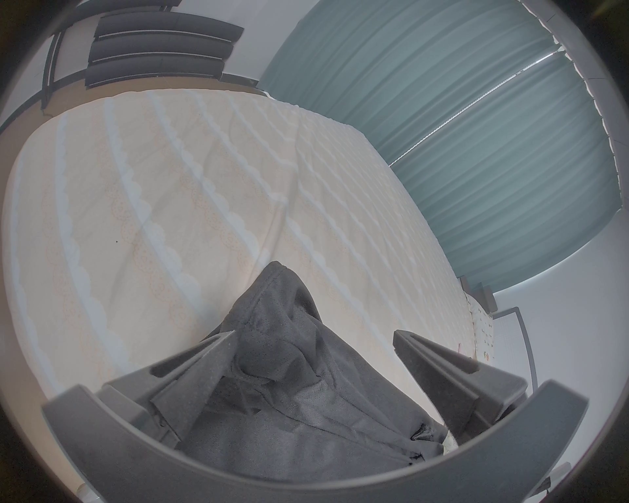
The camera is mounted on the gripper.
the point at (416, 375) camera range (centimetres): 6.3
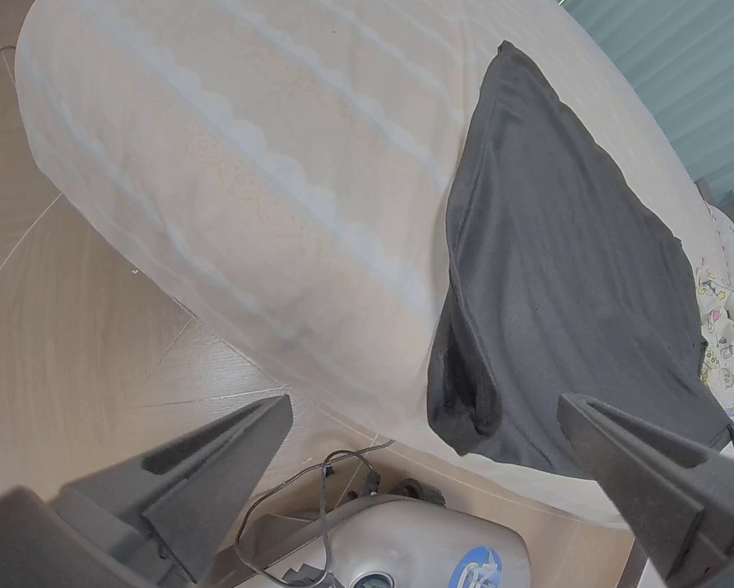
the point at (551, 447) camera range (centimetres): 16.9
